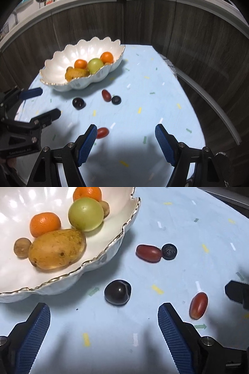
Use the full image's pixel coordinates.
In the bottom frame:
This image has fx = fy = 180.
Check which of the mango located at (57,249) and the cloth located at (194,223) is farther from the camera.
the cloth

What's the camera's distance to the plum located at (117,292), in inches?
7 in

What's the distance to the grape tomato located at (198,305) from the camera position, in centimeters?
16 cm

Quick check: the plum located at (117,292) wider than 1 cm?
yep

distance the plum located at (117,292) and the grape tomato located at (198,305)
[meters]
0.09 m

